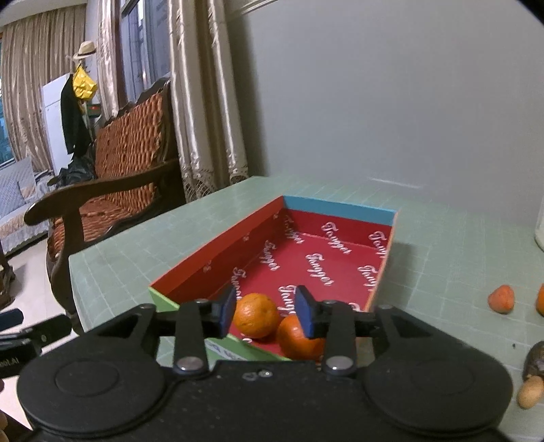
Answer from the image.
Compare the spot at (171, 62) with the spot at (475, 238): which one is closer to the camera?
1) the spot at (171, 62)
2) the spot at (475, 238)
2
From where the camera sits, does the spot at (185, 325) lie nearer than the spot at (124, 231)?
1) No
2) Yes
2
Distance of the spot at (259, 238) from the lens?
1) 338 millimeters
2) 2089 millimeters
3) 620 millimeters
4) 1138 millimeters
1
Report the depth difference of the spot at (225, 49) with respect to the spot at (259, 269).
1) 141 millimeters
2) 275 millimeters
2
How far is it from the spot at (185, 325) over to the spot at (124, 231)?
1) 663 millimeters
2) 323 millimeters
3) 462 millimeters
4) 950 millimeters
3
